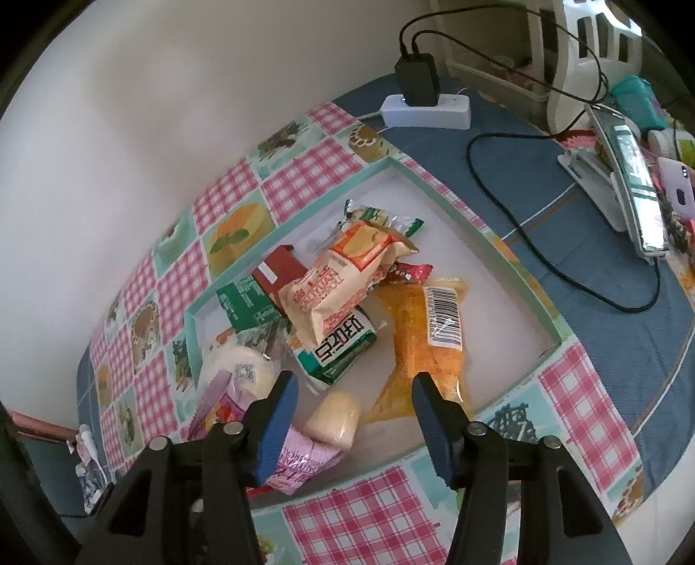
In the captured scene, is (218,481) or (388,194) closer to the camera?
(218,481)

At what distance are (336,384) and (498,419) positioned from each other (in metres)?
0.13

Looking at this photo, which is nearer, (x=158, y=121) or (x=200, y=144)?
(x=158, y=121)

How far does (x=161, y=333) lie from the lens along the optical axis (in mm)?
321

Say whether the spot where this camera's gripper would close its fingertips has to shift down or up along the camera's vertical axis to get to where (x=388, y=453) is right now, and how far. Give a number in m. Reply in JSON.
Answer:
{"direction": "down", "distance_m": 0.072}

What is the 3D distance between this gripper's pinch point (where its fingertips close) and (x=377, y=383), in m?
0.07

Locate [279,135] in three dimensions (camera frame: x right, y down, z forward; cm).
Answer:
(-11.6, -27.1, 35.0)

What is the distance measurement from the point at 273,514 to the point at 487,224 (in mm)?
327

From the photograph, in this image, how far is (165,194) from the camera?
0.36 metres

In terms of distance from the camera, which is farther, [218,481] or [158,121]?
[158,121]

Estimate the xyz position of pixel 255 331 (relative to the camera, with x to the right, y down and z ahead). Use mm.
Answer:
(-76, 20, 199)

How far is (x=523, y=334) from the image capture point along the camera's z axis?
167 mm

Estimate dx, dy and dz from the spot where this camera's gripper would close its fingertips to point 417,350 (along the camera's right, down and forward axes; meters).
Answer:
(0.034, -0.013, 0.012)

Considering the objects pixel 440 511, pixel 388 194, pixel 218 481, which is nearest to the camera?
pixel 218 481

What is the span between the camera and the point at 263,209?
0.31 m

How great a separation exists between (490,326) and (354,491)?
0.17m

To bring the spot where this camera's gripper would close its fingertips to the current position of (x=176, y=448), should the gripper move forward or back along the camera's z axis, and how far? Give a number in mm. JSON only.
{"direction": "back", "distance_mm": 63}

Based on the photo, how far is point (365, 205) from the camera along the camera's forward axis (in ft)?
0.83

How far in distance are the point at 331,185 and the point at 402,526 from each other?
1.113 feet

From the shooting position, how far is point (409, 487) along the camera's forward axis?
0.531 feet

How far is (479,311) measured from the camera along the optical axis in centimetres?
18.5

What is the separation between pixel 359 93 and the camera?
1.139 feet

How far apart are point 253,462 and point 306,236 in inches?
9.23

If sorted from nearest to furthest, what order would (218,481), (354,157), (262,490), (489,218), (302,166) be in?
1. (218,481)
2. (262,490)
3. (489,218)
4. (354,157)
5. (302,166)

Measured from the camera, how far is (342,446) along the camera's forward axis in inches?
6.41

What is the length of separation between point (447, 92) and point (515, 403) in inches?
16.06

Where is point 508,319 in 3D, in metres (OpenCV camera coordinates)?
(0.116, 0.009, 0.175)
